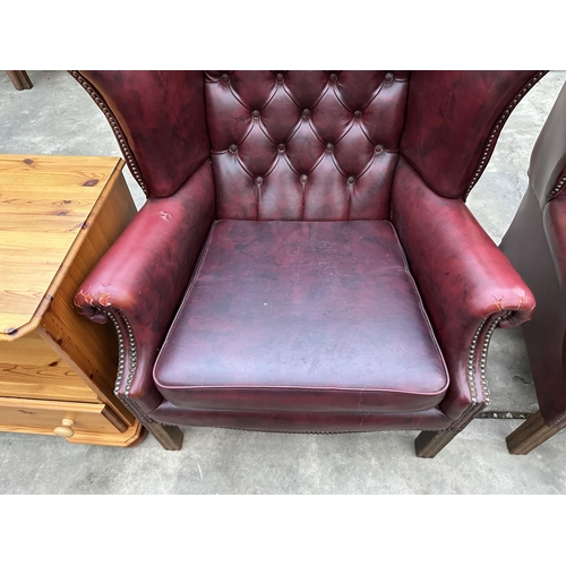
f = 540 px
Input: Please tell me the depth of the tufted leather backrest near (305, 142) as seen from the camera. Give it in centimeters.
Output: approximately 121.5 centimeters
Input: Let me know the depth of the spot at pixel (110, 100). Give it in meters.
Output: approximately 0.983 meters
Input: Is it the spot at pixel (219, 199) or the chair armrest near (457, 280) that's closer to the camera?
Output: the chair armrest near (457, 280)
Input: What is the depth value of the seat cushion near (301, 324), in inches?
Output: approximately 40.7 inches
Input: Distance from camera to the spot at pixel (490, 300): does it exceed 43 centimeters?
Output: yes
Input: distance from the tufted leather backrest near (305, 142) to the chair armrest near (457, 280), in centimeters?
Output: approximately 47.3 centimeters
